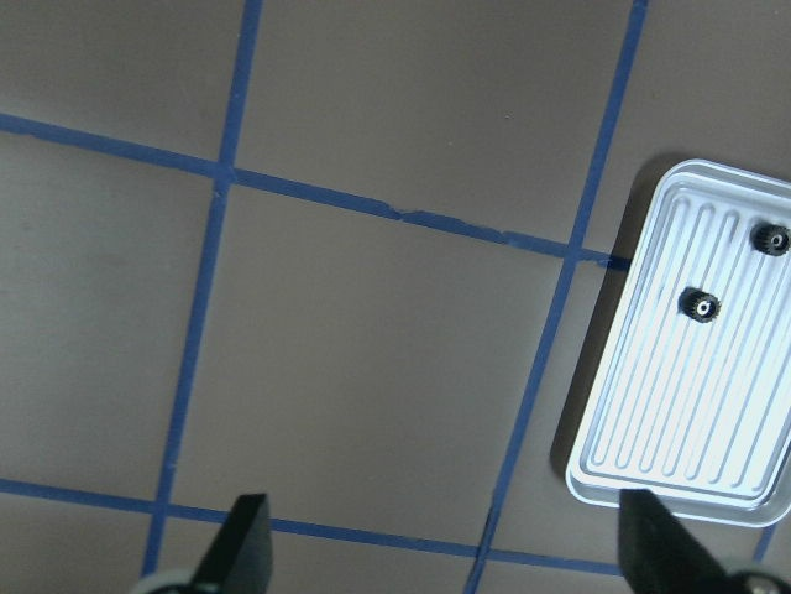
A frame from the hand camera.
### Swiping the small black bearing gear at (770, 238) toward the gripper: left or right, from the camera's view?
Left.

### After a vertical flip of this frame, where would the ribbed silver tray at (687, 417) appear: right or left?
Right.

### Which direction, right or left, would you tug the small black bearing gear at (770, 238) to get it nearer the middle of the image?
Left.

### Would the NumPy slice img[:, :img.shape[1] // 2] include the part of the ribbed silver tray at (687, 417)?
No.

